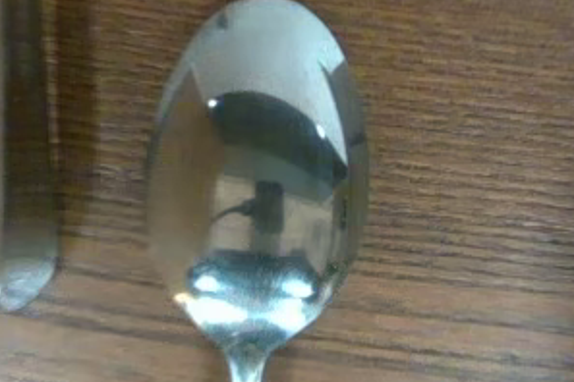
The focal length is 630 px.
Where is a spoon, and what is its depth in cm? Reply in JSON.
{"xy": [256, 157], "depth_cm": 11.8}
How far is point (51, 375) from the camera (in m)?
0.14
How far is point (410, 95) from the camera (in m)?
0.12
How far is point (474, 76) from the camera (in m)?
0.12
